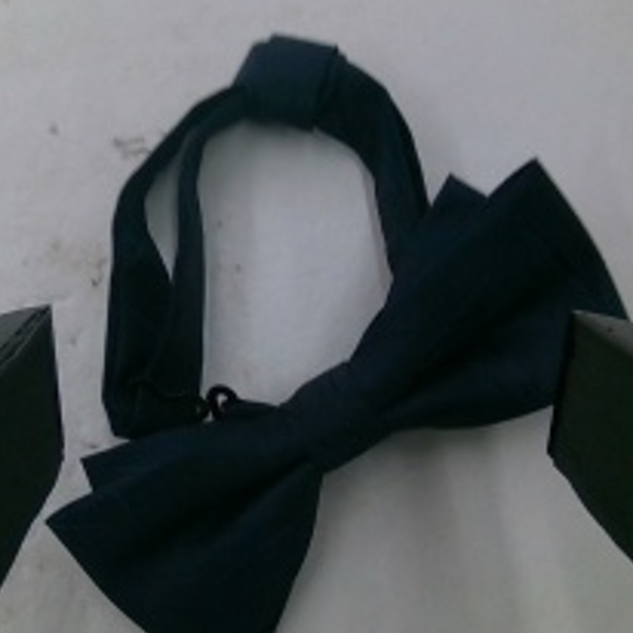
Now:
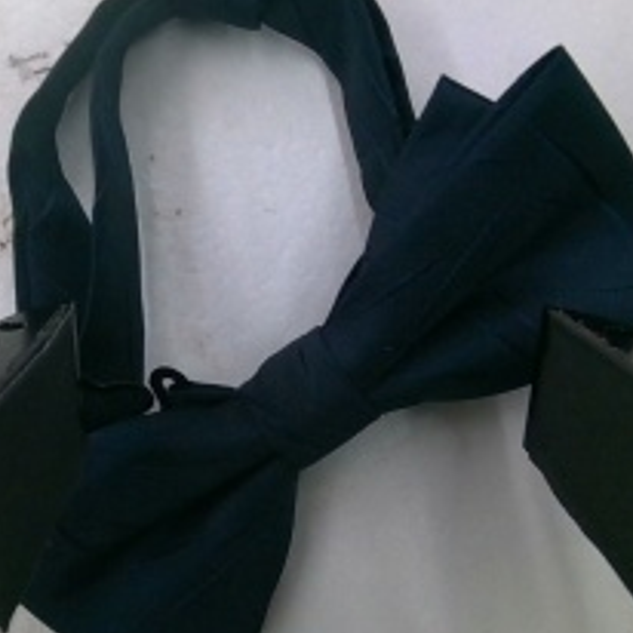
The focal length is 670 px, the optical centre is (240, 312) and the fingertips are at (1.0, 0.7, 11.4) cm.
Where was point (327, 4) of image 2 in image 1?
[366, 117]
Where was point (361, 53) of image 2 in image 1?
[390, 155]
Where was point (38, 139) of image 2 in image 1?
[135, 203]
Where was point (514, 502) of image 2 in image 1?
[503, 523]
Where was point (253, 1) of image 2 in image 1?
[309, 111]
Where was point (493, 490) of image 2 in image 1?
[485, 511]
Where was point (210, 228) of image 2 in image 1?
[263, 282]
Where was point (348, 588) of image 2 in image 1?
[359, 586]
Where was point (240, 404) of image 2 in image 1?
[279, 416]
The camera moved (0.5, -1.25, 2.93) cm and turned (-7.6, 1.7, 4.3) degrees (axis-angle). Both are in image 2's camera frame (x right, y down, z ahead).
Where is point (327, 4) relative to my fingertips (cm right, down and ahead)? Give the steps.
Same point in image 1: (366, 117)
Lens distortion: small
With the camera's turn undone = (366, 117) rotated by (7.6, -1.7, -4.3) degrees = (332, 9)
Shift in x = 332 − 327 = 5 px, too small to triangulate
Estimated depth ≈ 12.3 cm
Right of the camera = (x − centre x) × depth ÷ focal length = (327 − 240) × 12.3 ÷ 670 = 1.6 cm
Down from the camera = (y − centre y) × depth ÷ focal length = (4 − 312) × 12.3 ÷ 670 = -5.7 cm
From the fingertips = (right, down, depth) − fingertips = (1.6, -5.7, 12.3) − (1.0, 0.7, 11.4) = (0.6, -6.4, 0.9) cm
Between the fingers? no
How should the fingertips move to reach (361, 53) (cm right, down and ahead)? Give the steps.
Same point in image 1: (390, 155)
Lens distortion: small
With the camera's turn undone = (390, 155) rotated by (7.6, -1.7, -4.3) degrees = (359, 48)
Shift in y = 48 − 53 = -5 px, too small to triangulate
Estimated depth ≈ 12.1 cm
Right of the camera = (x − centre x) × depth ÷ focal length = (361 − 240) × 12.1 ÷ 670 = 2.2 cm
Down from the camera = (y − centre y) × depth ÷ focal length = (53 − 312) × 12.1 ÷ 670 = -4.7 cm
From the fingertips = (right, down, depth) − fingertips = (2.2, -4.7, 12.1) − (1.0, 0.7, 11.4) = (1.2, -5.4, 0.7) cm
Between the fingers? no
